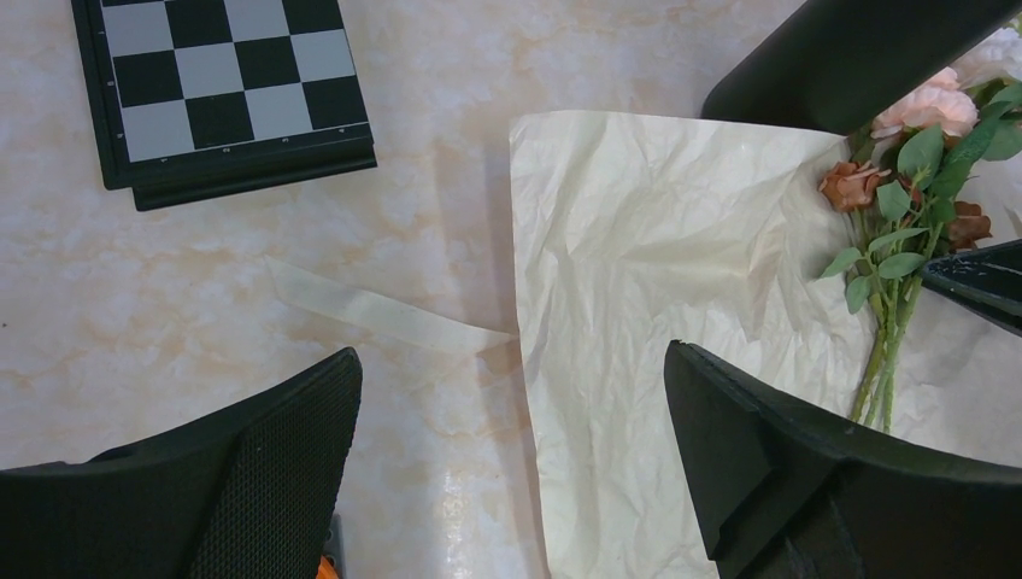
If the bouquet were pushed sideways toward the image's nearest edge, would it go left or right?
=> right
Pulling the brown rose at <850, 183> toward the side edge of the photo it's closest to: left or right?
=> right
